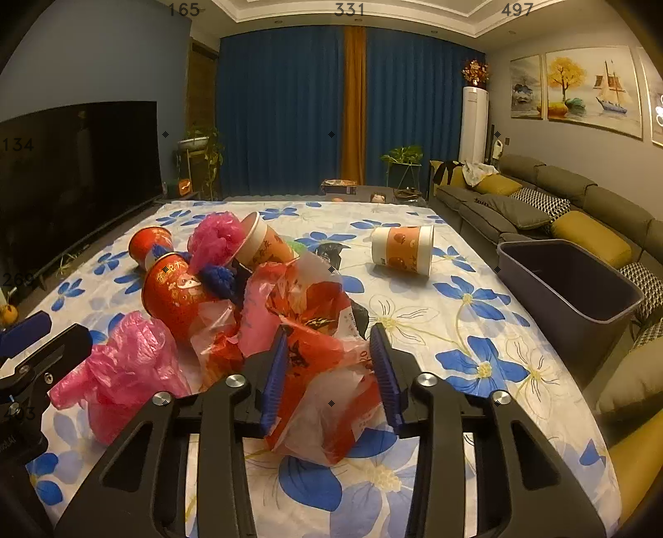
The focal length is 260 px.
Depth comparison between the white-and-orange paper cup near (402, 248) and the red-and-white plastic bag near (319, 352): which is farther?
white-and-orange paper cup
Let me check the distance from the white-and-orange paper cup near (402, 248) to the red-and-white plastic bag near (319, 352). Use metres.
0.24
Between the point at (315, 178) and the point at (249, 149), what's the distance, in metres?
1.00
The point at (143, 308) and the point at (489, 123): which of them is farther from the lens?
point at (489, 123)
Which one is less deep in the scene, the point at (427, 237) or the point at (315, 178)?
point at (427, 237)
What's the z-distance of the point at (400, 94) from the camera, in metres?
2.63
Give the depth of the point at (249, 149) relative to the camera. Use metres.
3.03
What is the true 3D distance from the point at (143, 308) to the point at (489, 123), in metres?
3.90
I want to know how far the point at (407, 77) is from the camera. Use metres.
2.50
